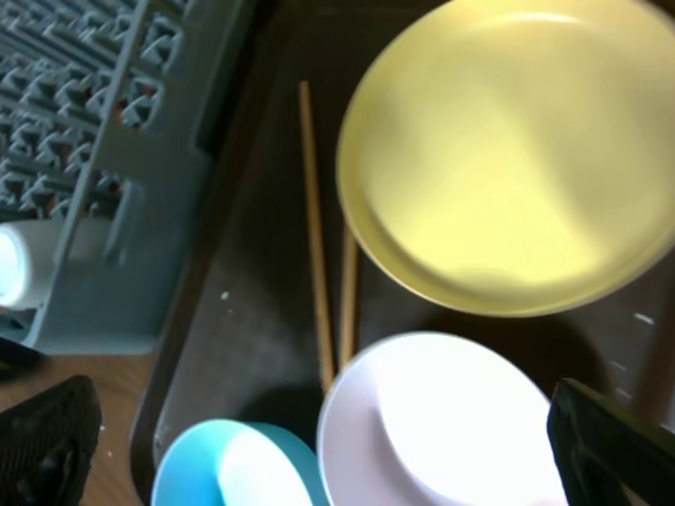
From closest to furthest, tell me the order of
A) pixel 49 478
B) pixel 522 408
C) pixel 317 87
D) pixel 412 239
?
1. pixel 49 478
2. pixel 522 408
3. pixel 412 239
4. pixel 317 87

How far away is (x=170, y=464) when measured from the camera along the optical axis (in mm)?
284

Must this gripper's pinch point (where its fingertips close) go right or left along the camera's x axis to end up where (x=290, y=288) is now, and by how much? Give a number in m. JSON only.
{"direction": "left", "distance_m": 0.028}

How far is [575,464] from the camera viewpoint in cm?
8.8

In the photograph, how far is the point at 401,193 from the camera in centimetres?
28.5

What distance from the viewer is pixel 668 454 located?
0.067 m

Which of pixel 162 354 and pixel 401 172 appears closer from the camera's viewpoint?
pixel 401 172

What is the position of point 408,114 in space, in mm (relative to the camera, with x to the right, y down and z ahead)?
(45, -87, 289)

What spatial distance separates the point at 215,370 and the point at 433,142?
219 millimetres

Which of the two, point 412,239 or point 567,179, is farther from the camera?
point 412,239

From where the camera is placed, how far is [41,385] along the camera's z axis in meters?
0.415

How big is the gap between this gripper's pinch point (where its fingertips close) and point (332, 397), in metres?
0.152

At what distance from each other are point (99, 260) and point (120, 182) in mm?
54

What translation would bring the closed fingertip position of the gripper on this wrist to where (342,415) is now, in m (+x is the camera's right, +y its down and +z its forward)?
(0.007, 0.053, 0.152)

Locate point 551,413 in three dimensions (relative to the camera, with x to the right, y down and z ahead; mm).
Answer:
(45, 34, 97)

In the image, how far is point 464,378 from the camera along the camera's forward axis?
0.813ft

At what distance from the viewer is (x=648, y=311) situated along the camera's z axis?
22.7 cm

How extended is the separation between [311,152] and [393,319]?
0.421 ft

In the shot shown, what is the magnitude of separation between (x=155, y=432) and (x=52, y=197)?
0.239 m

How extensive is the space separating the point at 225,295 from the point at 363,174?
13.5 centimetres

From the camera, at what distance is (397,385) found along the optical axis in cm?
26.0

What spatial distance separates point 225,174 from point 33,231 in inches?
5.35

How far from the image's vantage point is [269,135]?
337 millimetres

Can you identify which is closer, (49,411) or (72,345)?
(49,411)

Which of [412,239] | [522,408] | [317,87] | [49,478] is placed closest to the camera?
[49,478]

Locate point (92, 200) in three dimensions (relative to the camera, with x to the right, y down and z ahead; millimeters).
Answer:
(-156, -34, 282)

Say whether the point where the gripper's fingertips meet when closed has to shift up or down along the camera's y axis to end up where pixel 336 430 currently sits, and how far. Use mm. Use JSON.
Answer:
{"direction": "down", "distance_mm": 61}
